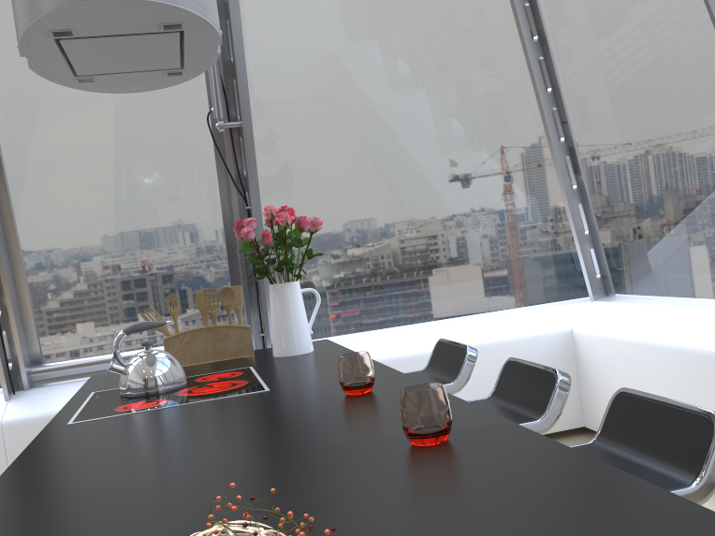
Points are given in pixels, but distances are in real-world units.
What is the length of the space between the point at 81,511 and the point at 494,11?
12.9ft

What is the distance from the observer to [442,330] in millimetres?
4805

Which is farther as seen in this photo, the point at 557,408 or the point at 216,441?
the point at 557,408

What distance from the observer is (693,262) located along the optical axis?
424cm

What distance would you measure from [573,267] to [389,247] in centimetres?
123

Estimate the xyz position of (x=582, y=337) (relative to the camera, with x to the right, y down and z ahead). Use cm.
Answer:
(126, 39, 460)

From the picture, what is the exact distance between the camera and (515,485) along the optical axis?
1.20m

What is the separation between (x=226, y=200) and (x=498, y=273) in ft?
5.65

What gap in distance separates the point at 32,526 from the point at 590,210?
4244 mm

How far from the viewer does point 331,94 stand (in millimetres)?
4576

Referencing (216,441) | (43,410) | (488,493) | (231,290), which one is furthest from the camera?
(43,410)

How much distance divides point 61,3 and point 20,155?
2.36m

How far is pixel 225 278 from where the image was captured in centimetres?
472

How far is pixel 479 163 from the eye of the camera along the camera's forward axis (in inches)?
192

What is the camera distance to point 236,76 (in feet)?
13.7

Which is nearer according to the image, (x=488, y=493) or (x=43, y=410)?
(x=488, y=493)

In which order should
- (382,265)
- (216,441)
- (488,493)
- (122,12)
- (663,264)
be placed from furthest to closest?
(382,265) > (663,264) > (122,12) > (216,441) > (488,493)

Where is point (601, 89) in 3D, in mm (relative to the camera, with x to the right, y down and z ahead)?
(1300, -953, 4385)

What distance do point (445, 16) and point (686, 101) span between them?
1.47 metres

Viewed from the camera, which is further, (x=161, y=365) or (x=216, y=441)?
(x=161, y=365)

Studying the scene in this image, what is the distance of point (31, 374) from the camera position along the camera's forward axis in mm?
4468

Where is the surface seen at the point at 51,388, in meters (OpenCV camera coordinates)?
(-1.60, 0.63, 4.42)

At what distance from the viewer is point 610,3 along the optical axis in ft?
13.1
